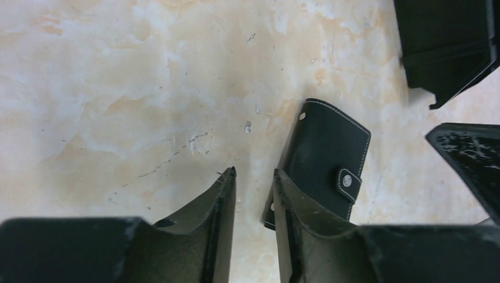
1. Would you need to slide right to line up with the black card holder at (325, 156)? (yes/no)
Yes.
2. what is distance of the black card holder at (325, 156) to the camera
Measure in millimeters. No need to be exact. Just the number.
201
